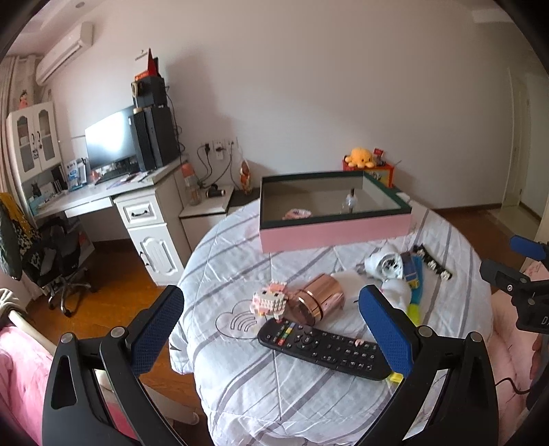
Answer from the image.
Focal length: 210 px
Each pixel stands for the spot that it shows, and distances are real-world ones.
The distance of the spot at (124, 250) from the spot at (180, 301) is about 2.035 m.
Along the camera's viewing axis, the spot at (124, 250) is 1.640 m out.
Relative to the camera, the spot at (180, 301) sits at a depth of 0.099 m.
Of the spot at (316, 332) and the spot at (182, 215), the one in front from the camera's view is the spot at (316, 332).
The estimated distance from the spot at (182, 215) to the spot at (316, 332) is 1.131 m.
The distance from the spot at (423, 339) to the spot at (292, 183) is 0.493 m.
